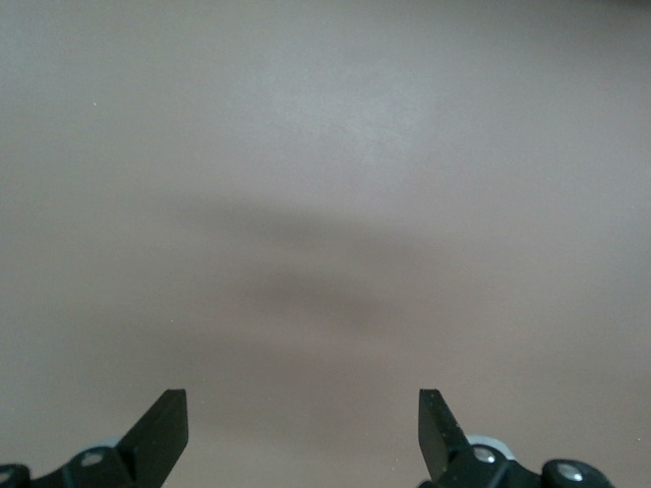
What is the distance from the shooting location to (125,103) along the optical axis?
46.7 cm

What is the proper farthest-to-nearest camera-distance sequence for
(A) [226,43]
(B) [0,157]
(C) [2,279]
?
1. (C) [2,279]
2. (B) [0,157]
3. (A) [226,43]

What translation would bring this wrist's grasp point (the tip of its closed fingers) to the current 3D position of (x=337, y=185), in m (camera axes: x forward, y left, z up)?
(0.318, -0.021, 0.139)

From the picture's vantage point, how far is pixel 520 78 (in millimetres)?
452

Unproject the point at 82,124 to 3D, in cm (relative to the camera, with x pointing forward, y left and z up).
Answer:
(47.3, 29.8, 15.0)

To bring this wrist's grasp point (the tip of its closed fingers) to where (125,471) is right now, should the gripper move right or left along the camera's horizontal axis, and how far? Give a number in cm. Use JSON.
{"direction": "left", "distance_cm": 4.3}

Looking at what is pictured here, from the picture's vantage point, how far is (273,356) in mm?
531

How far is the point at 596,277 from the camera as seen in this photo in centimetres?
50.0

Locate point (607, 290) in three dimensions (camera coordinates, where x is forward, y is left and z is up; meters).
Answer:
(0.503, -0.359, -0.054)

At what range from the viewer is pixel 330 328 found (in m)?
0.521

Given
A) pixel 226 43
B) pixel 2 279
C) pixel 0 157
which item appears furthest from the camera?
pixel 2 279

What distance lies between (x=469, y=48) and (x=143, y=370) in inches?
22.92

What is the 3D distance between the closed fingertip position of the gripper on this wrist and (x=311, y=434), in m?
0.440

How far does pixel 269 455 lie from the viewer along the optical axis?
1.851 ft

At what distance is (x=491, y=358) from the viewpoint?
526 mm

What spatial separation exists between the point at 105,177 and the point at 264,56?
24.6cm

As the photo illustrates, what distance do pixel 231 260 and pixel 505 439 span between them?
45.4 cm

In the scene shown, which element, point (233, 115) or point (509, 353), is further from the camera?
point (509, 353)

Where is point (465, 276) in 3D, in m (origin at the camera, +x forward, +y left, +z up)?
(0.503, -0.175, -0.035)

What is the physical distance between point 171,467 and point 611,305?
22.16 inches

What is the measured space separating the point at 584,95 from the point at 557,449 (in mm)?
475

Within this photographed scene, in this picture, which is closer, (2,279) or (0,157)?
(0,157)

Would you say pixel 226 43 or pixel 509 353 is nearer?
pixel 226 43

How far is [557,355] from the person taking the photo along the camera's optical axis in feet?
1.717

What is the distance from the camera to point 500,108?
459 millimetres

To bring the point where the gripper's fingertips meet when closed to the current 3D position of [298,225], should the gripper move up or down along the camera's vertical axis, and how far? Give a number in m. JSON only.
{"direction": "up", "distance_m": 0.091}

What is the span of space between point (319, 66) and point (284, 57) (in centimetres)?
4.2
